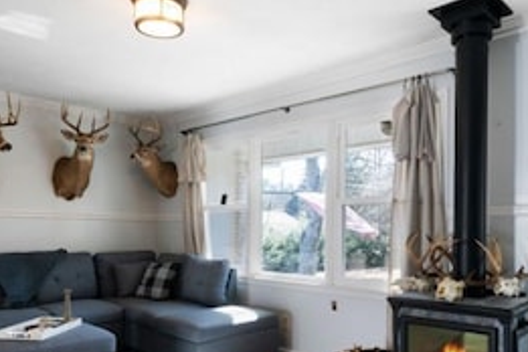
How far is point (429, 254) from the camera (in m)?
2.994
